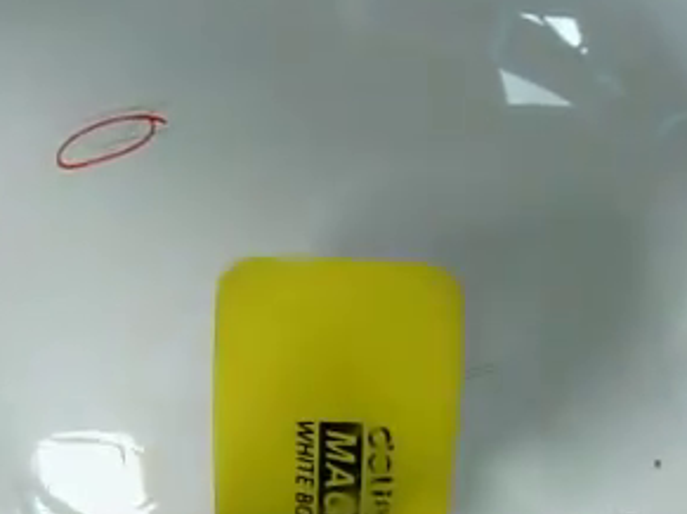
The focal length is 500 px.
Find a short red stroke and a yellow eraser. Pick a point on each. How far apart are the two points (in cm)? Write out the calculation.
Short red stroke: pixel (116, 135), depth ≈ 16.2 cm
Yellow eraser: pixel (338, 352), depth ≈ 8.7 cm
Difference in the image plane ≈ 11.0 cm
Depth difference = 16.2 - 8.7 = 7.5 cm
Straight-line distance = sqrt(difference in the image plane^2 + depth difference^2) = sqrt(11.0^2 + 7.5^2) = 13.3 cm
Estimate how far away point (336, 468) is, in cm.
8.6
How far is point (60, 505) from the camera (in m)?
0.162
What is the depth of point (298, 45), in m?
0.164
